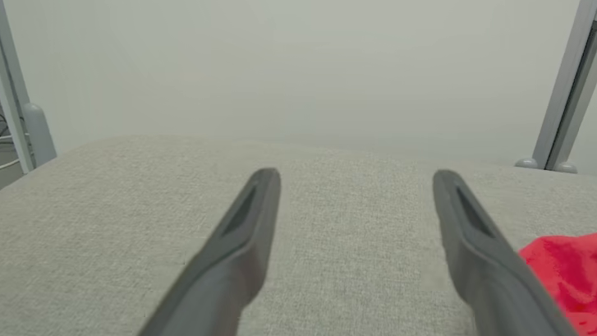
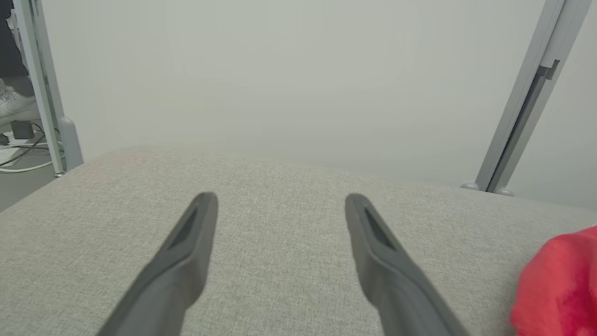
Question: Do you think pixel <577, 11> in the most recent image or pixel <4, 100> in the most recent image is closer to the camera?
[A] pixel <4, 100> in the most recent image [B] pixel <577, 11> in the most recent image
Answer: [B] pixel <577, 11> in the most recent image

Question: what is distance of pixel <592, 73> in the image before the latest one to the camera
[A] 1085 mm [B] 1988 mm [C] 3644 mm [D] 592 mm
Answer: [D] 592 mm

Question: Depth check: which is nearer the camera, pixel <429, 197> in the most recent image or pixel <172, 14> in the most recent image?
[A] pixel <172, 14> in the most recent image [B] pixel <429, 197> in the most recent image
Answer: [B] pixel <429, 197> in the most recent image

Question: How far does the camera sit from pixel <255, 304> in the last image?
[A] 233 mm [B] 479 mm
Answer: [A] 233 mm

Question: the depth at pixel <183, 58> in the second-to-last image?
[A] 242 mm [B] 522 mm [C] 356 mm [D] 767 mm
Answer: [D] 767 mm

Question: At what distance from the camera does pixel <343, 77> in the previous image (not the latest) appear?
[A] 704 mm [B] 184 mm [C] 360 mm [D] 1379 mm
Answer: [A] 704 mm

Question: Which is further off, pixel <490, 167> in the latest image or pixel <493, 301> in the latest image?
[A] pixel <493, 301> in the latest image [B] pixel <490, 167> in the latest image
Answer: [B] pixel <490, 167> in the latest image

